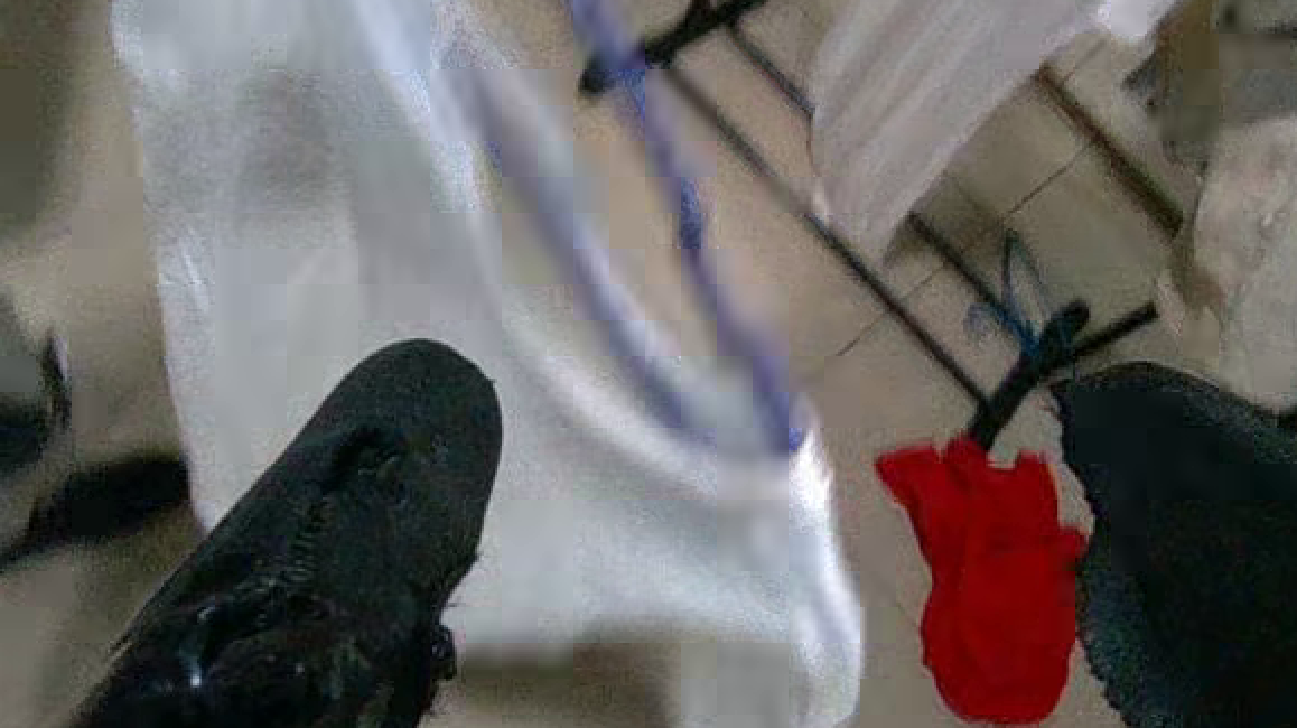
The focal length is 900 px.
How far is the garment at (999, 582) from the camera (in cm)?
98.7
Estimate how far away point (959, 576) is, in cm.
100.5
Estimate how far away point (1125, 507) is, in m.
0.084
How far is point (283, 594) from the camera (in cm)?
6.2
